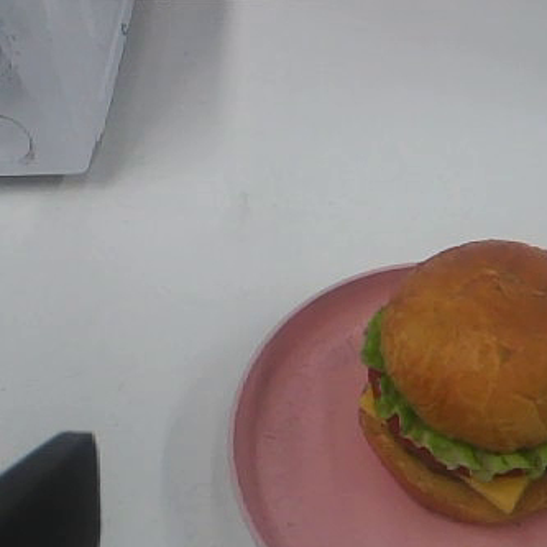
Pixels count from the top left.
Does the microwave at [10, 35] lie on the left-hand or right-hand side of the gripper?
Left

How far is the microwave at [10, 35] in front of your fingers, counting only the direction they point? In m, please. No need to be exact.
0.36 metres

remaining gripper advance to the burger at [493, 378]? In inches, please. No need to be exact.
7 inches

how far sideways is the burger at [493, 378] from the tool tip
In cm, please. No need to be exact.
Right 6 centimetres

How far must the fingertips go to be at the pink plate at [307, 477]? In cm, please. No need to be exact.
26 centimetres

